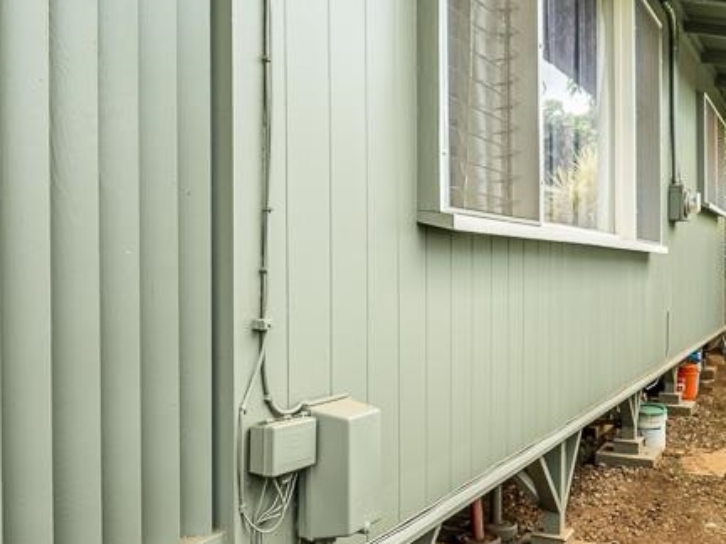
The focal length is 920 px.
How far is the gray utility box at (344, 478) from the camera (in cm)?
197.6
